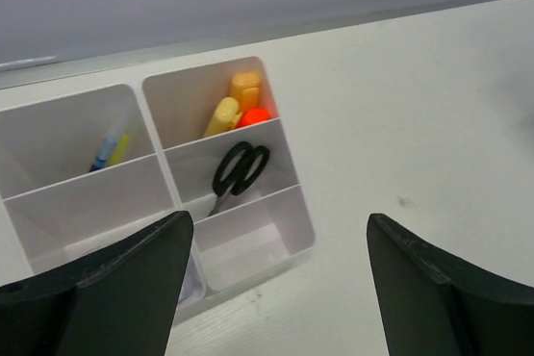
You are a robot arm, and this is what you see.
Would a person facing the camera need to reach to their right to get the white organizer tray at (69,212)?
=> Yes.
Hooking the white organizer tray at (69,212) and towing it rightward across the picture would take it which way, away from the centre or toward the centre?
=> Toward the centre.
